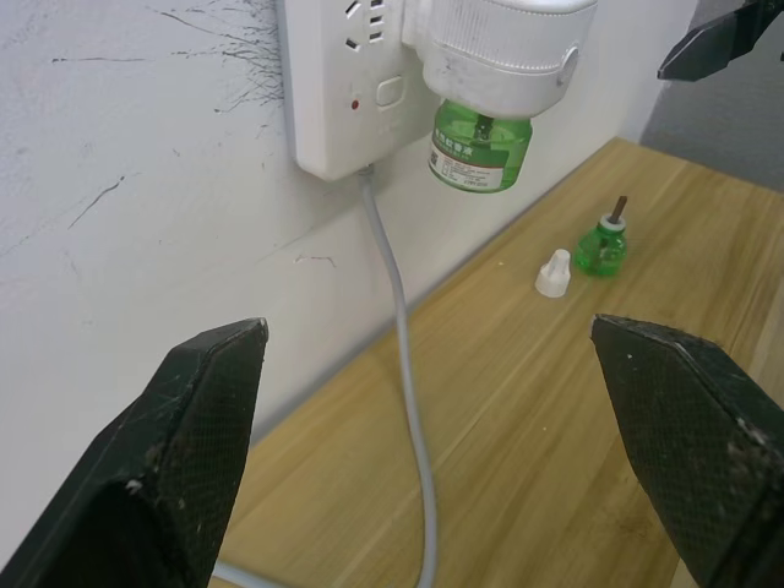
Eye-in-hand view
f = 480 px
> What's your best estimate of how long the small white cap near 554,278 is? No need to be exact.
About 4cm.
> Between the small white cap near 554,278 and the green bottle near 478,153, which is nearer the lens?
The green bottle.
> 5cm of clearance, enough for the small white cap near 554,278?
Yep.
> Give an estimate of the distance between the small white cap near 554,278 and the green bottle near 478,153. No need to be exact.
About 24cm.
